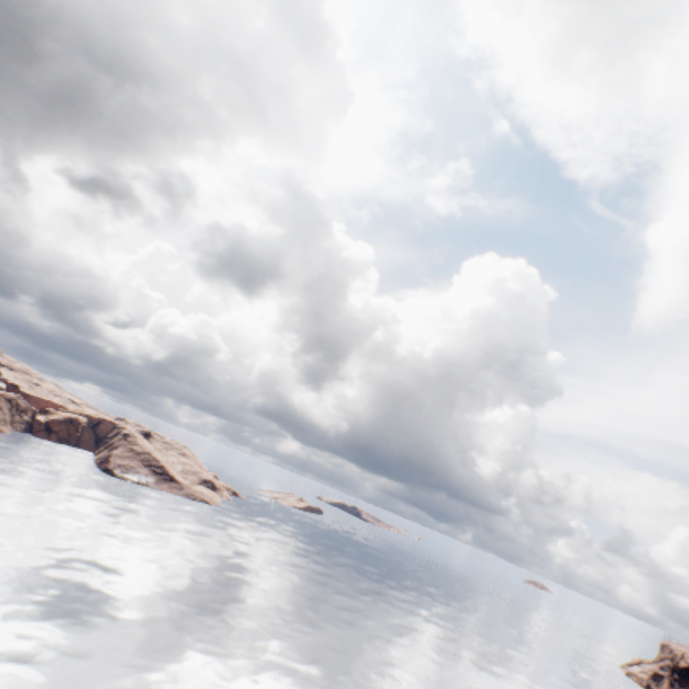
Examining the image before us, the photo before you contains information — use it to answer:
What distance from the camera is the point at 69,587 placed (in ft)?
177

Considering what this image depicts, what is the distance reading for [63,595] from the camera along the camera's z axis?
5154 cm

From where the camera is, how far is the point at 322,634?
66.5 meters

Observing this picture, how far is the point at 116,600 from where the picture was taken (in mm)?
54769

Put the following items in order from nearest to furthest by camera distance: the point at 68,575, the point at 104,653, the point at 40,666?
1. the point at 40,666
2. the point at 104,653
3. the point at 68,575

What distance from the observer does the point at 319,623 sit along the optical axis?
70.6 m

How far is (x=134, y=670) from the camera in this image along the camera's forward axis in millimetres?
42024

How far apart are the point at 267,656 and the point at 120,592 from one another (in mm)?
18025

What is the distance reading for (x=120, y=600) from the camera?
55.1 m

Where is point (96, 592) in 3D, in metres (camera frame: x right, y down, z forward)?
(-25.98, 26.91, 54.95)

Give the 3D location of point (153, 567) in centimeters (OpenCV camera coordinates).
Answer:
(-2546, 3086, 6941)

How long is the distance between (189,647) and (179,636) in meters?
2.23

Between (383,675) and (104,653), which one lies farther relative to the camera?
(383,675)

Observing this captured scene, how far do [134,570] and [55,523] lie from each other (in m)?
15.7

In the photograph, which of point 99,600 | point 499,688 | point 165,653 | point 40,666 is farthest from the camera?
point 499,688

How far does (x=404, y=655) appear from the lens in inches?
2760

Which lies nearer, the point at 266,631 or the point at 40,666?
the point at 40,666

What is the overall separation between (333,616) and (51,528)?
42024 millimetres

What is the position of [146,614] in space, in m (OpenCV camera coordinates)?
(-20.52, 29.02, 53.80)

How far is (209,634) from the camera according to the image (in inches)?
2129

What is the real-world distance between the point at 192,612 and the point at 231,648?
8.33 metres

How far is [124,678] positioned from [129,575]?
2472cm

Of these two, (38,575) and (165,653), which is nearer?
(165,653)
